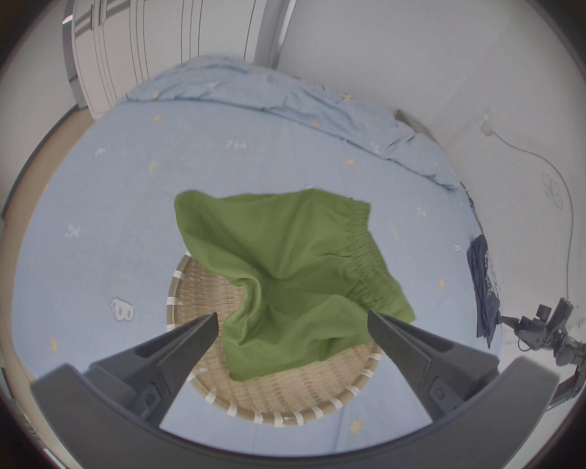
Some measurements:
Camera distance of pixel [377, 120]?
Answer:
Around 56.8 cm.
Tell me the distance between the camera and pixel [277, 182].
Answer:
I'd estimate 34.7 cm.
From pixel [361, 269], how far is pixel [365, 144]?
Answer:
Roughly 51.4 cm in a straight line.
Say which is more distant from the camera: pixel [326, 312] or pixel [361, 269].
Answer:
Pixel [361, 269], I'd say.
how far is pixel [277, 182] from pixel [177, 286] in real life
Answer:
Close to 27.4 cm.
Any idea how far pixel [341, 152] is from pixel [326, 312]?
Answer:
~46.5 cm
distance camera pixel [341, 152]
Answer:
About 46.6 cm from the camera.
